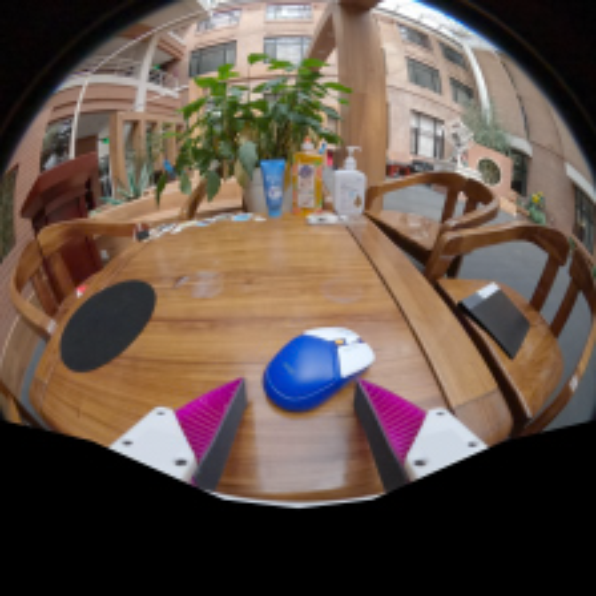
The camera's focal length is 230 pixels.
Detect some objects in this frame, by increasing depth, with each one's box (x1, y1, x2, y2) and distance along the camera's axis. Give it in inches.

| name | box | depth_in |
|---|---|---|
| blue computer mouse | [263, 327, 375, 412] | 7.2 |
| yellow bottle | [293, 138, 325, 216] | 20.5 |
| blue tube | [261, 160, 285, 218] | 21.1 |
| white pump bottle | [333, 146, 367, 216] | 22.2 |
| wooden chair | [365, 170, 500, 263] | 37.6 |

